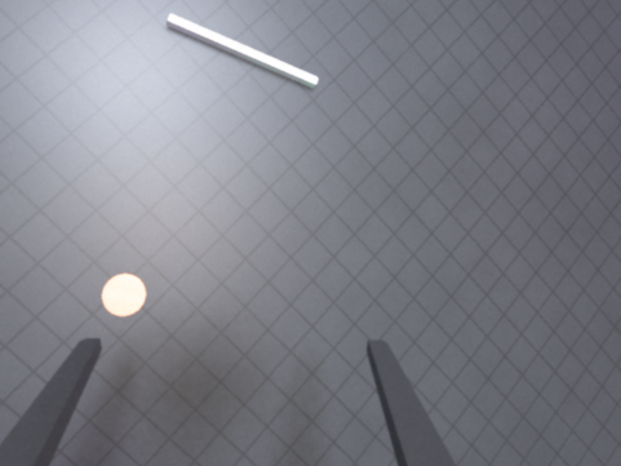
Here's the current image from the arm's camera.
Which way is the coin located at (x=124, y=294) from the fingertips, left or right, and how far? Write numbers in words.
Left by six centimetres.
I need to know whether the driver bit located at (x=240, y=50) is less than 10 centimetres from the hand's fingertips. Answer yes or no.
No.
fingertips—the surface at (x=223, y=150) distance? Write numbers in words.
Eleven centimetres.
